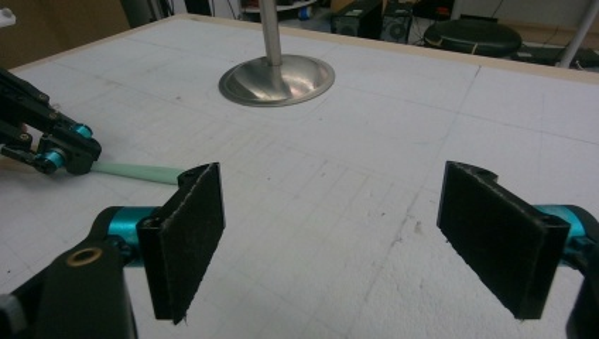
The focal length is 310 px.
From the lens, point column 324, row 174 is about twenty-five centimetres away.
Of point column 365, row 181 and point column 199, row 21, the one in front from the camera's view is point column 365, row 181.
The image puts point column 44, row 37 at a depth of one hundred fifty-three centimetres.
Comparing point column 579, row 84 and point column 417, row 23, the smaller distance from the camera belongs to point column 579, row 84.
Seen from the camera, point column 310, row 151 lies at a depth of twenty-eight centimetres.
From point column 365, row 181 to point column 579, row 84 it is thirty centimetres.
